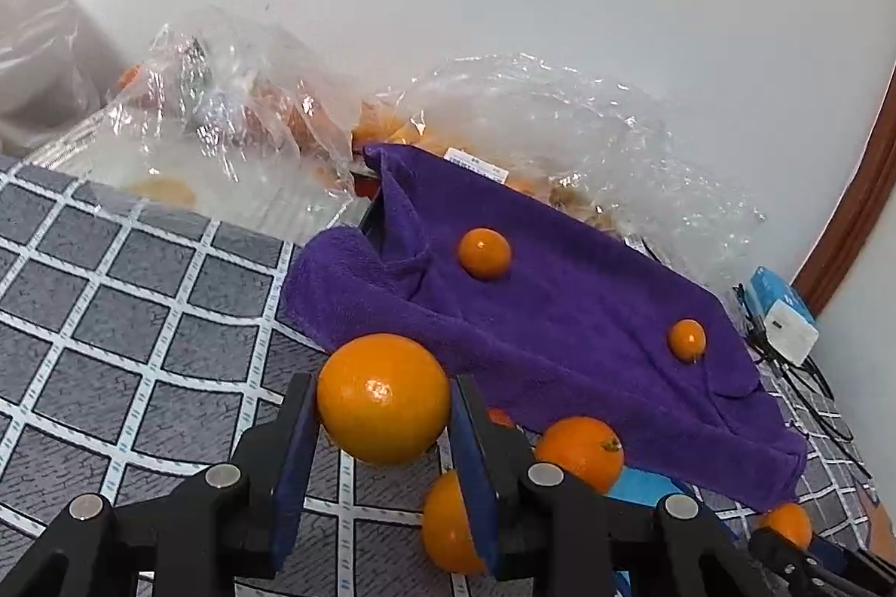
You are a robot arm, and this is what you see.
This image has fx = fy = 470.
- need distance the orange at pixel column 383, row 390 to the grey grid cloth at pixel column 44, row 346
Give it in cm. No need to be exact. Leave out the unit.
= 15
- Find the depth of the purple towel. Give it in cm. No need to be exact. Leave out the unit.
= 28
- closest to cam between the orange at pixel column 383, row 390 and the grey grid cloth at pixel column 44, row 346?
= orange
